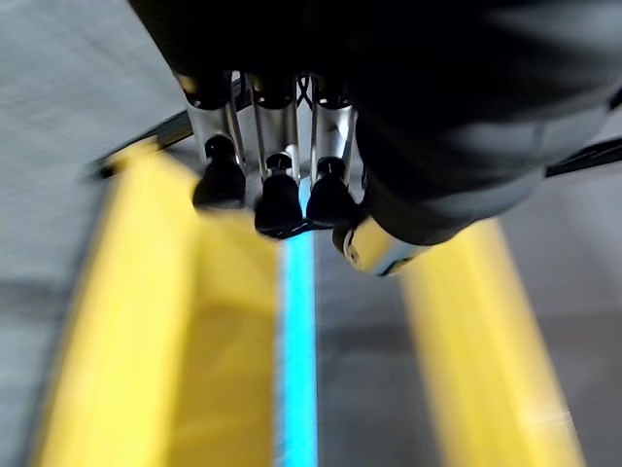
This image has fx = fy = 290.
Which of the point at x=28, y=388 and the point at x=89, y=107 is at the greater distance from the camera? -> The point at x=89, y=107, I'd say.
Camera distance of the point at x=241, y=156? -> Maybe 11.6 centimeters.
What is the distance between the camera and the point at x=260, y=79? -> Depth: 8.5 centimeters.
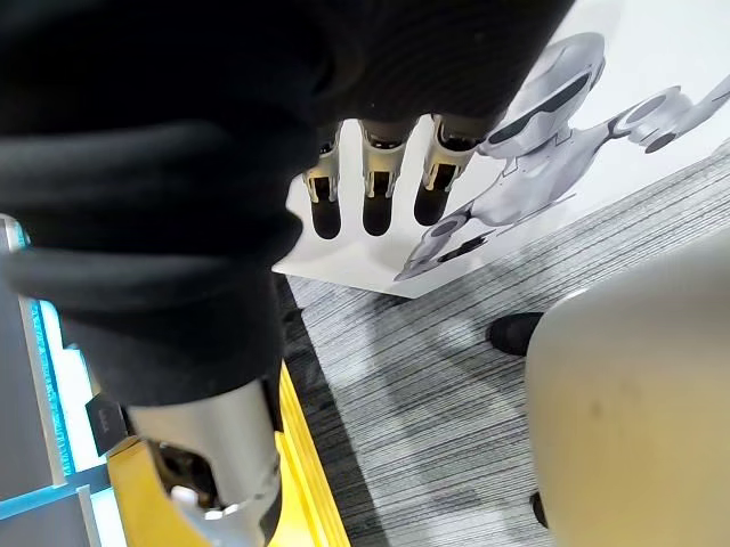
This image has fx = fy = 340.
Which of the point at x=340, y=114 and the point at x=690, y=248 is at the greater distance from the camera? -> The point at x=690, y=248, I'd say.
Camera distance of the point at x=462, y=272? -> Maybe 54.3 centimeters.
What is the distance between the camera and the point at x=277, y=378? -> Depth: 7.4 centimeters.
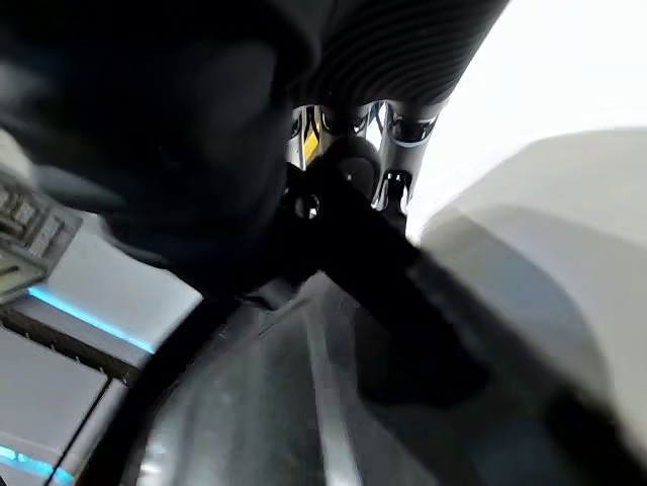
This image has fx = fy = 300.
Which of the point at x=626, y=145 and the point at x=167, y=441 is at the greater distance from the camera? -> The point at x=626, y=145, I'd say.
Camera distance of the point at x=254, y=422? -> Maybe 7.4 centimeters.
What is the distance between the camera and the point at x=159, y=68? -> Depth: 4.2 centimeters.
